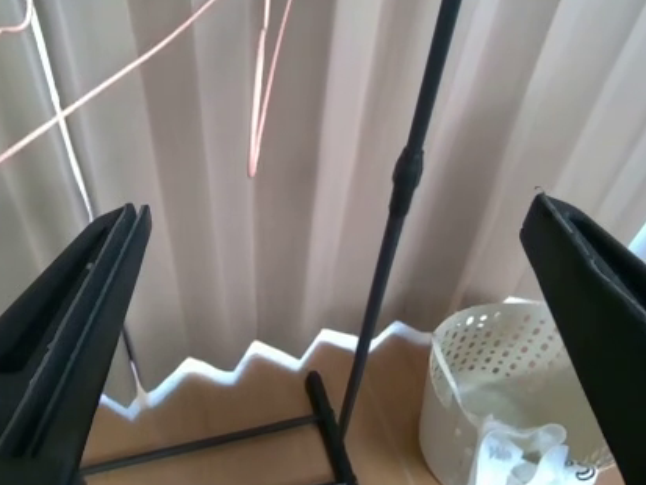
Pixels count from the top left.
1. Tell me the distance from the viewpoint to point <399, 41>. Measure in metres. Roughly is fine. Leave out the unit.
0.87
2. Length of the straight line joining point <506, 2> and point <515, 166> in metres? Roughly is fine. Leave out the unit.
0.38
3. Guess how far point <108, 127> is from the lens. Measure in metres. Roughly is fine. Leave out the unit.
0.76
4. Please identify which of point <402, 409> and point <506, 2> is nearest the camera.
point <506, 2>
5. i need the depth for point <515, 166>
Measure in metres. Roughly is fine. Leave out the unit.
1.15
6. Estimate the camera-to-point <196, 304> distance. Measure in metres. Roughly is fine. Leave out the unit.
1.14
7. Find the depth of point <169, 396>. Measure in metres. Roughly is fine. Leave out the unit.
1.29
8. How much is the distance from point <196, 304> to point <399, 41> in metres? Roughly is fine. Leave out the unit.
0.68
